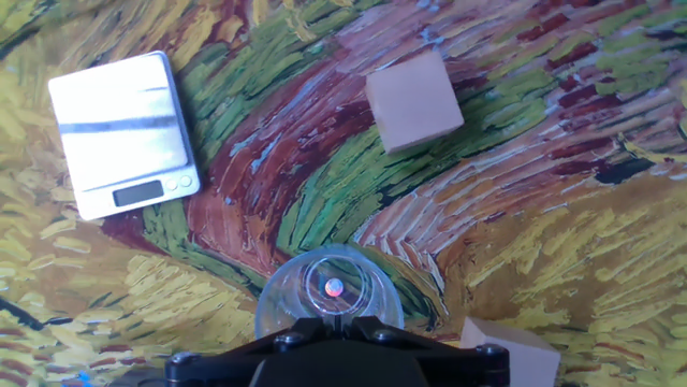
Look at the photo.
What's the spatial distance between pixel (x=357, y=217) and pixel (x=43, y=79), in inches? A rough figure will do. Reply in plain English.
distance from pixel (x=357, y=217) to pixel (x=43, y=79) is roughly 12 in
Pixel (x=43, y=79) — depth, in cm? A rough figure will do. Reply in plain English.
Pixel (x=43, y=79) is at a depth of 43 cm.
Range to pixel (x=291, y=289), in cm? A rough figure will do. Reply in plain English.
The z-distance from the camera to pixel (x=291, y=289) is 42 cm.
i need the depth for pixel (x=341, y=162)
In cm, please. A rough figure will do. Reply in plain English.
In this image, the depth of pixel (x=341, y=162) is roughly 42 cm.
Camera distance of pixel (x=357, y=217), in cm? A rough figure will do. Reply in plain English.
In this image, the depth of pixel (x=357, y=217) is roughly 42 cm.
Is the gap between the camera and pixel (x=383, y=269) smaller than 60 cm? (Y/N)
Y
